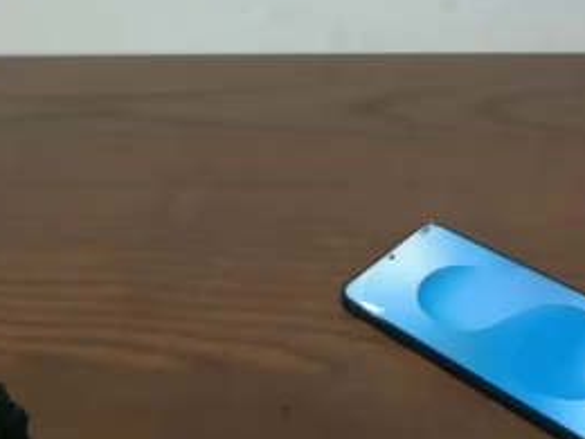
### Please report the distance between the lens and the spot at pixel x=507, y=341.
(1) 0.155 m
(2) 0.319 m
(3) 0.075 m
(4) 0.037 m
(2) 0.319 m

### Camera distance of the spot at pixel x=167, y=187?
(1) 4.342 m
(2) 0.972 m
(3) 0.460 m
(4) 2.055 m
(3) 0.460 m

### Of the spot at pixel x=433, y=100 and the spot at pixel x=156, y=68, which lies nearer to the camera?
(1) the spot at pixel x=156, y=68
(2) the spot at pixel x=433, y=100
(2) the spot at pixel x=433, y=100

### In this photo, does the spot at pixel x=190, y=16 lie less than 1 m from the point the shot was taken from?
(1) Yes
(2) No
(1) Yes

### Let me know the depth of the spot at pixel x=561, y=237.
(1) 0.766 m
(2) 0.194 m
(3) 0.385 m
(4) 0.097 m
(3) 0.385 m

### how far the spot at pixel x=561, y=237 from the spot at pixel x=190, y=16
(1) 0.208 m
(2) 0.370 m
(2) 0.370 m

### The spot at pixel x=516, y=260 — depth?
(1) 0.236 m
(2) 0.372 m
(3) 0.588 m
(4) 0.928 m
(2) 0.372 m

